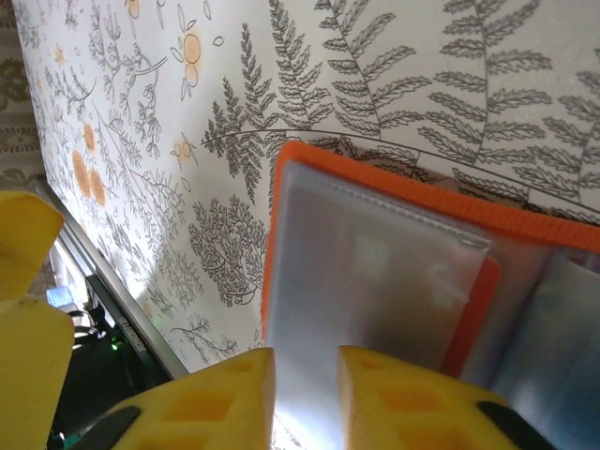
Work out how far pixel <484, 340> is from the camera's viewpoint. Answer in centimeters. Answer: Around 7.4cm.
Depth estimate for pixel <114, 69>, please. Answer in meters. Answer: Around 0.206m.
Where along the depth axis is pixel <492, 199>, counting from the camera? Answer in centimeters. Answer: Around 7.9cm.
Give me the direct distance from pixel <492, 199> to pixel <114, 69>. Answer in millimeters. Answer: Around 212mm.
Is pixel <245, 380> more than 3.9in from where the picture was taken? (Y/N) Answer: N.
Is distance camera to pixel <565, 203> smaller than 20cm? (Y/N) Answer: Y.
